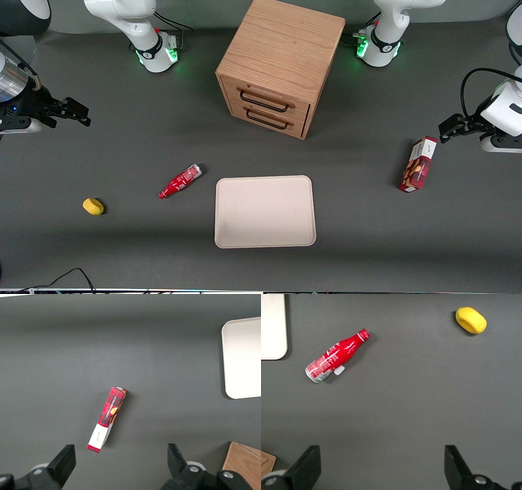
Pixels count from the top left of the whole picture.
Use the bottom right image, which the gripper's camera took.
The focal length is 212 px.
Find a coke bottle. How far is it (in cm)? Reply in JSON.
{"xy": [335, 356], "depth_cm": 53.3}
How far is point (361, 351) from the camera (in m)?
0.587
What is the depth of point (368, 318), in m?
0.578
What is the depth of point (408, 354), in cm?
58.9
